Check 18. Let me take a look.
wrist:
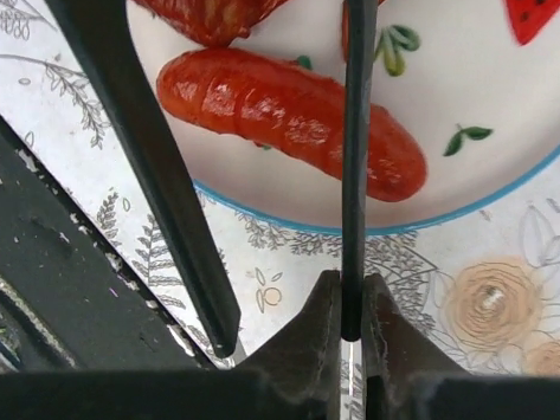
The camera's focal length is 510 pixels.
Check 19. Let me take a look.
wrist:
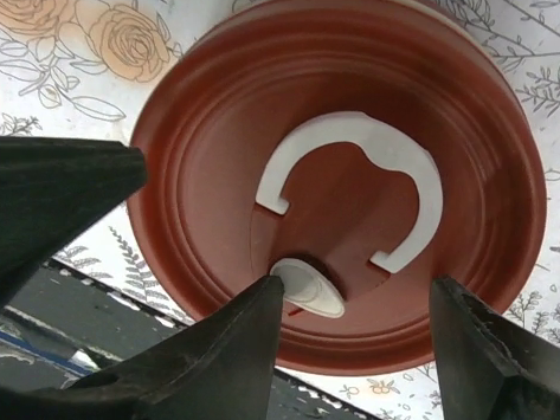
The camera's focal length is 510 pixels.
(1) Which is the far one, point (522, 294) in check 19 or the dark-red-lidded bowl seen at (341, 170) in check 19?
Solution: point (522, 294) in check 19
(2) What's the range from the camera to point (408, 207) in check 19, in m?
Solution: 0.130
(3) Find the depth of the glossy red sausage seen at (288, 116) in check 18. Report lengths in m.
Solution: 0.165
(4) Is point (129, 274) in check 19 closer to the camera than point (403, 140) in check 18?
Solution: No.
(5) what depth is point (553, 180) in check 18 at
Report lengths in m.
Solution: 0.190
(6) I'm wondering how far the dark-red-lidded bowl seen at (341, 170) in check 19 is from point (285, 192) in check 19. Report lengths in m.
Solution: 0.016
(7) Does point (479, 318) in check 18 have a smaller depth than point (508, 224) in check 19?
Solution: No.
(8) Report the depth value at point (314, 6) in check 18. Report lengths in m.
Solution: 0.183
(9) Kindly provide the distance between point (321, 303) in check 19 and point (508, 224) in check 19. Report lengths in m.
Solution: 0.057
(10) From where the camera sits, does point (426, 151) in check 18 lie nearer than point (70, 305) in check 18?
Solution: Yes.
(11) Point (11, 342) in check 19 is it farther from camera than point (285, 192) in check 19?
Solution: Yes.
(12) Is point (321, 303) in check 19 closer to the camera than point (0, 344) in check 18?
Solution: Yes.
